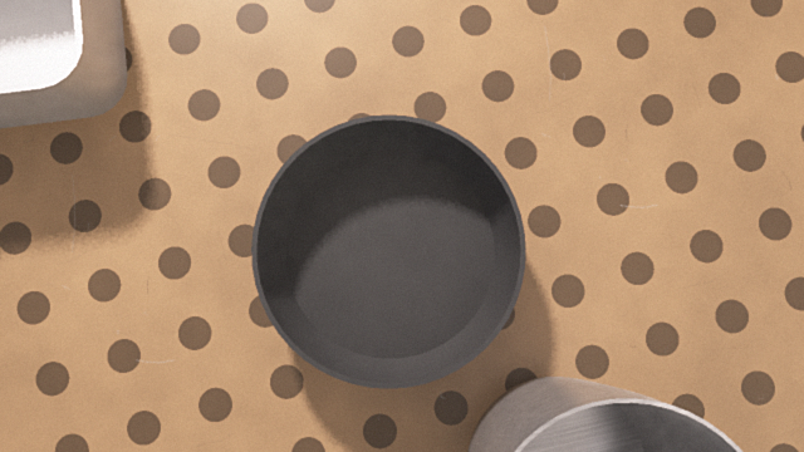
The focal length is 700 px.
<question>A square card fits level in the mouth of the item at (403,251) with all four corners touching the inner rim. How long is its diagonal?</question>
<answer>10.7 cm.</answer>
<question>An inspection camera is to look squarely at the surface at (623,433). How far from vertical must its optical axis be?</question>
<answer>0°.</answer>
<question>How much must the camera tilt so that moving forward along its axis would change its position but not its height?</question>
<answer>84°.</answer>
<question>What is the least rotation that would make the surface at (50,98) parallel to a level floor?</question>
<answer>90°.</answer>
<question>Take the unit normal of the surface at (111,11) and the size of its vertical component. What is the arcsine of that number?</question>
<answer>0°.</answer>
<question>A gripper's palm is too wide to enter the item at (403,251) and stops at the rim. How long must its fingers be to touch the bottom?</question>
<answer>2.5 cm.</answer>
